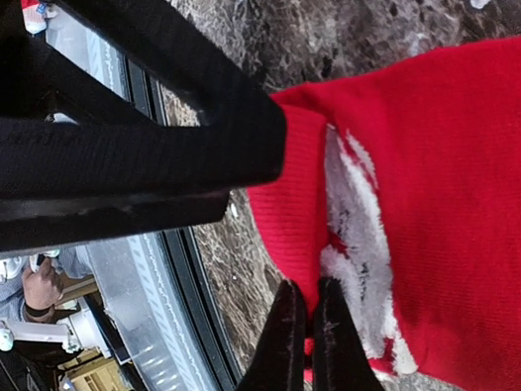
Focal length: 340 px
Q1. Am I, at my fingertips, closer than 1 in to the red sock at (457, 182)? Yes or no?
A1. No

